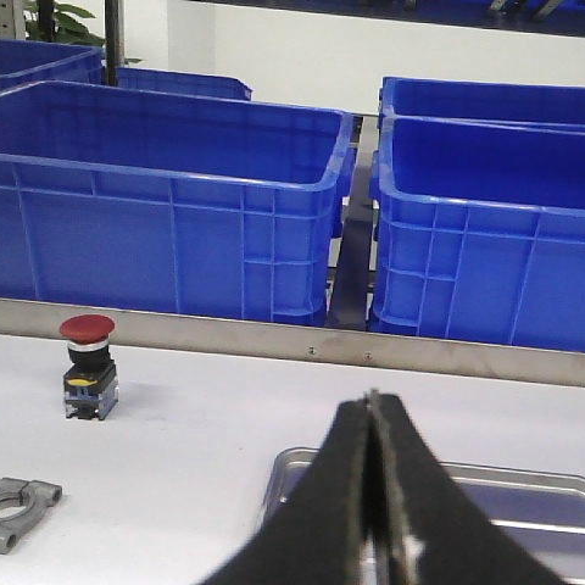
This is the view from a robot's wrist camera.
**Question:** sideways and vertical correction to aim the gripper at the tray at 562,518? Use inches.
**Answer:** 5.2 inches to the right; 8.7 inches down

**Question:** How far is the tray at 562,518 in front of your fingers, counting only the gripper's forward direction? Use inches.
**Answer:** roughly 8.9 inches

